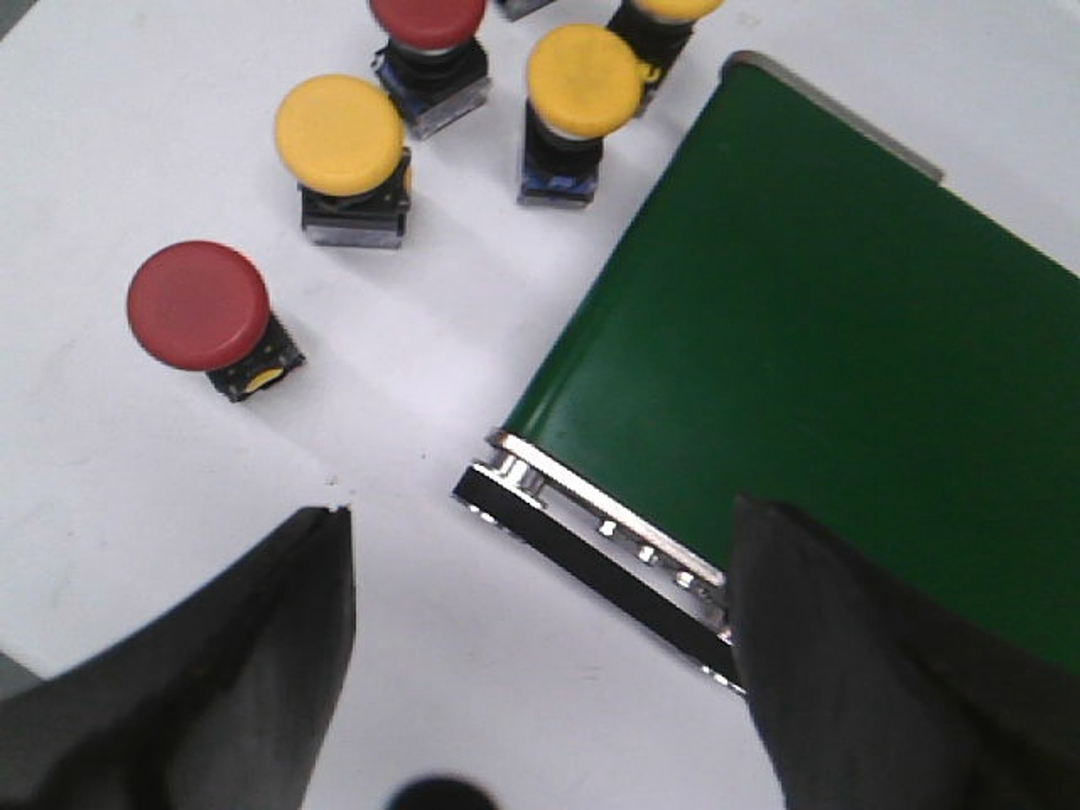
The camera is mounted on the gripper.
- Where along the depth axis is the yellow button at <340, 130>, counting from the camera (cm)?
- It's roughly 25.1 centimetres from the lens.
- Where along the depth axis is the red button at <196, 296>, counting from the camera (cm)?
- It's roughly 23.8 centimetres from the lens.
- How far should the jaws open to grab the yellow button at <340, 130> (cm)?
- Maybe 3.7 centimetres.
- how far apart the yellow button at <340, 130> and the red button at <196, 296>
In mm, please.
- Best guess: 65 millimetres.
